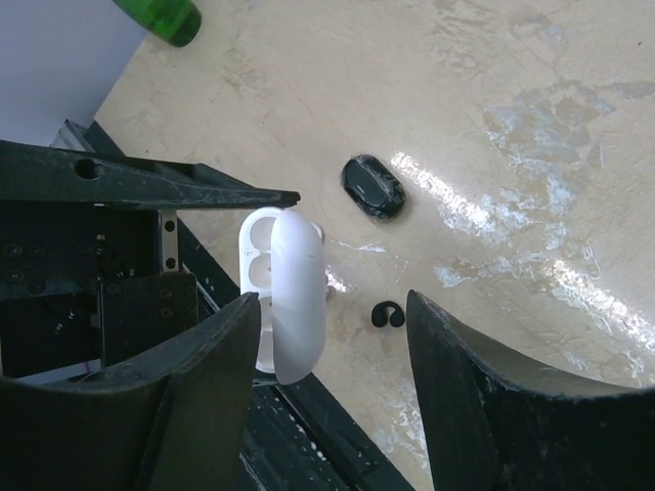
sensor-to-spot at (x=237, y=49) distance: 19 inches
farther item, the spot at (x=568, y=87) vs the spot at (x=369, y=125): the spot at (x=369, y=125)
farthest of the spot at (x=198, y=176) and the spot at (x=175, y=62): the spot at (x=175, y=62)
the spot at (x=360, y=380) camera distance: 13 inches
